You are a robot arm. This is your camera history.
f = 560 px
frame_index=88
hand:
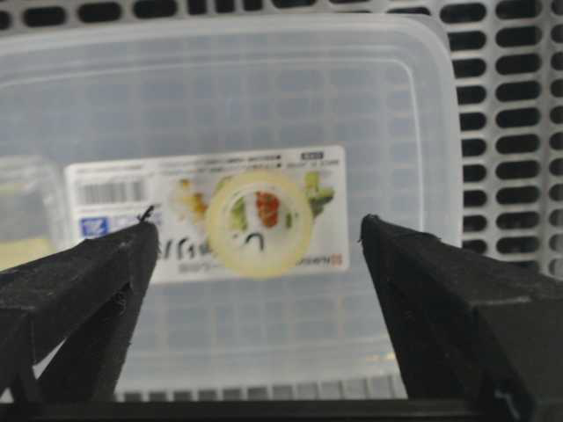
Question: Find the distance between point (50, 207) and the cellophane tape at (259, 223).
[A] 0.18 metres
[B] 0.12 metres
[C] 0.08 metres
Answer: [C]

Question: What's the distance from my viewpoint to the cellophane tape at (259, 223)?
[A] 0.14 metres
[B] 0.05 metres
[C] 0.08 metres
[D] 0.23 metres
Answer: [D]

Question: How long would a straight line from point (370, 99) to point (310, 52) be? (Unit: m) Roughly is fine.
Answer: 0.03 metres

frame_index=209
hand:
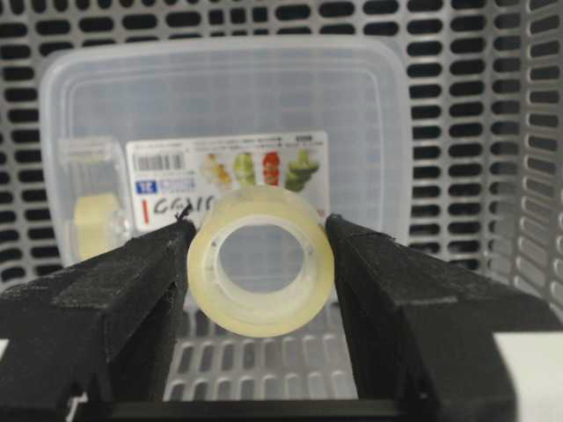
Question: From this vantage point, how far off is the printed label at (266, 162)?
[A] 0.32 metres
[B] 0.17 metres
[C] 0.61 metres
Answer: [A]

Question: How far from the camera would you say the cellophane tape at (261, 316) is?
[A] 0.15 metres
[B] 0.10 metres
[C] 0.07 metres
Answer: [A]

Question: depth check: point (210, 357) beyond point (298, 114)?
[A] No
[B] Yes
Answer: [B]

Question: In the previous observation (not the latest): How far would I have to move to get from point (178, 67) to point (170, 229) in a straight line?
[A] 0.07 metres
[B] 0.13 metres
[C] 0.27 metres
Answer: [A]

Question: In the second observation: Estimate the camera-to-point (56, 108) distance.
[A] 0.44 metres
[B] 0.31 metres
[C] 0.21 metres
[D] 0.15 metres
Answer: [B]

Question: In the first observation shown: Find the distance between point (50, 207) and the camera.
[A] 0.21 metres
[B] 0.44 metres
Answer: [A]

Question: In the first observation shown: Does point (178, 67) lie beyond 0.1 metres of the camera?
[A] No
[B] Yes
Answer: [B]

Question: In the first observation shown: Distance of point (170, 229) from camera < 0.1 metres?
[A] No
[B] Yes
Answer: [A]

